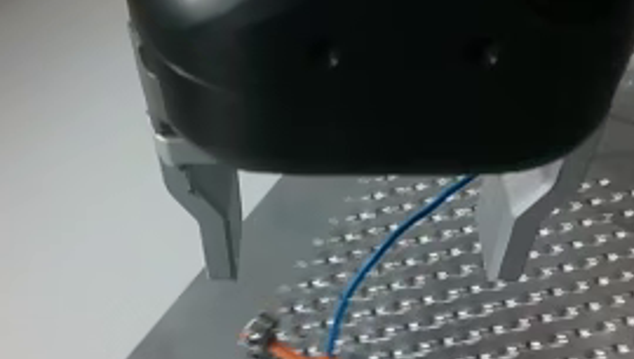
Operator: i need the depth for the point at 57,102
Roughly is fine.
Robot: Close to 54 centimeters.
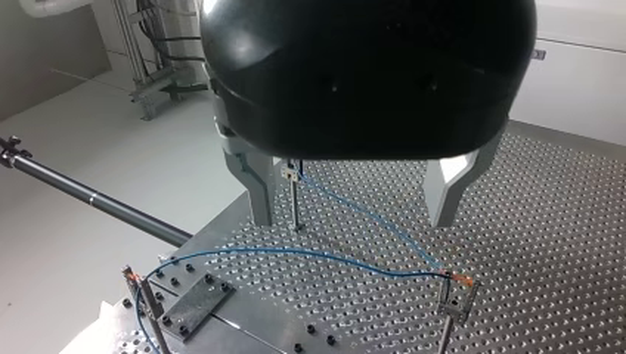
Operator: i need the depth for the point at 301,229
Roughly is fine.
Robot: Close to 73 centimeters.
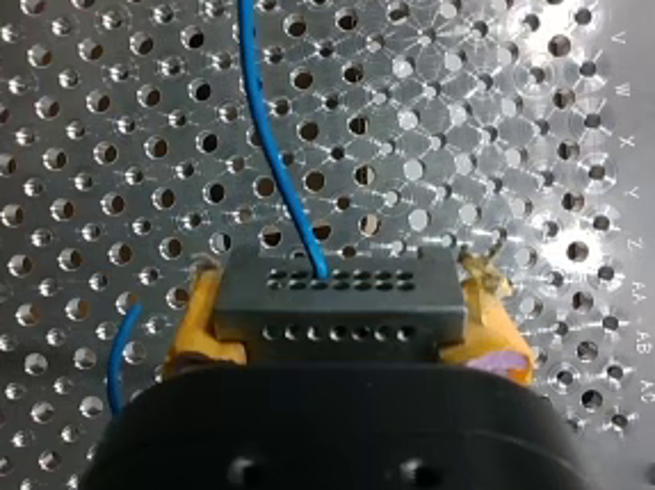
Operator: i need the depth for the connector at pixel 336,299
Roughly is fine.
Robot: Close to 12 centimeters.
